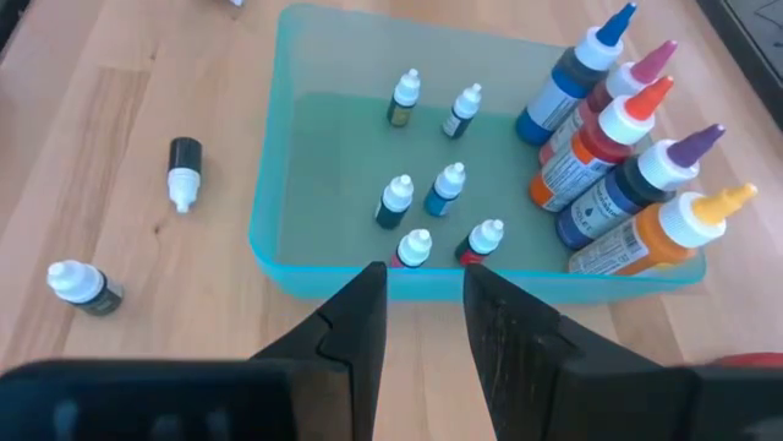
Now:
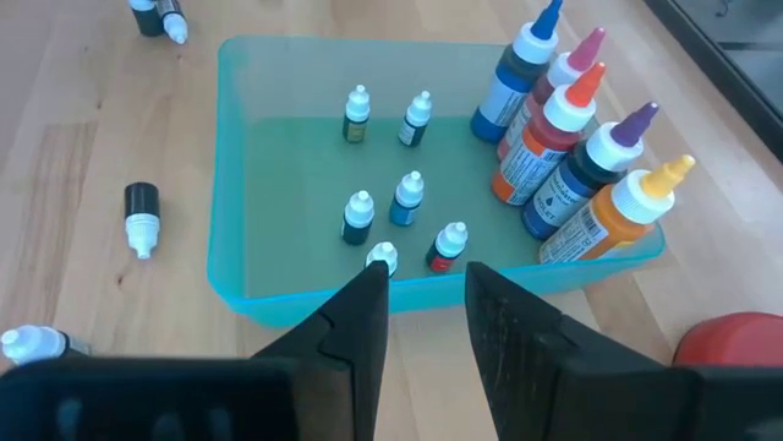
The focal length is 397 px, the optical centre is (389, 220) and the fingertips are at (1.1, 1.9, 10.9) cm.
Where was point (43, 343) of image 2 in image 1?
[85, 279]
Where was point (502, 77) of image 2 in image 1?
[557, 80]
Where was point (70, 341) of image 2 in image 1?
[107, 281]
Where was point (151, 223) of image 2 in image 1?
[192, 179]
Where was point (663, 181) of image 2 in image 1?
[718, 208]
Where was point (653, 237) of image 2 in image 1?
[695, 262]
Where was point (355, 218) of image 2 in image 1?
[393, 202]
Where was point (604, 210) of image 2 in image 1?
[649, 228]
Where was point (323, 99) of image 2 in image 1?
[373, 79]
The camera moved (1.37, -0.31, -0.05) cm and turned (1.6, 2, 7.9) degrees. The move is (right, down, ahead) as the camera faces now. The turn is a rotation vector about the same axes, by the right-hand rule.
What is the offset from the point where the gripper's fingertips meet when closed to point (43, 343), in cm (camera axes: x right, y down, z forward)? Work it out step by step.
Same point in image 1: (85, 279)
Lens distortion: small
Without the rotation = (85, 279) rotated by (-1.6, -2, -7.9) degrees = (73, 336)
Shift in x = 73 - 43 = 30 px
Pixels from centre = 73 - 389 = -316 px
Depth = (focal length * move right - pixels from centre * move ahead) / shift = (397 * 1.37 - (-316) * (-0.05)) / 30 = (543.89 - 15.8) / 30 = 528.09 / 30 = 17.6 cm
Right of the camera ≈ -15.5 cm
Down from the camera ≈ 5.5 cm
Offset = (right, down, depth) - fingertips = (-15.5, 5.5, 17.6) - (1.1, 1.9, 10.9) = (-16.6, 3.6, 6.7) cm
Between the fingers? no
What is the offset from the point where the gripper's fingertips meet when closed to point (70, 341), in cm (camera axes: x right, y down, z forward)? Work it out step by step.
Same point in image 1: (107, 281)
Lens distortion: small
Without the rotation = (107, 281) rotated by (-1.6, -2, -7.9) degrees = (96, 335)
Shift in x = 96 - 70 = 26 px
Pixels from centre = 96 - 389 = -293 px
Depth = (focal length * move right - pixels from centre * move ahead) / shift = (397 * 1.37 - (-293) * (-0.05)) / 26 = (543.89 - 14.65) / 26 = 529.24 / 26 = 20.4 cm
Right of the camera ≈ -16.7 cm
Down from the camera ≈ 6.3 cm
Offset = (right, down, depth) - fingertips = (-16.7, 6.3, 20.4) - (1.1, 1.9, 10.9) = (-17.8, 4.4, 9.5) cm
Between the fingers? no
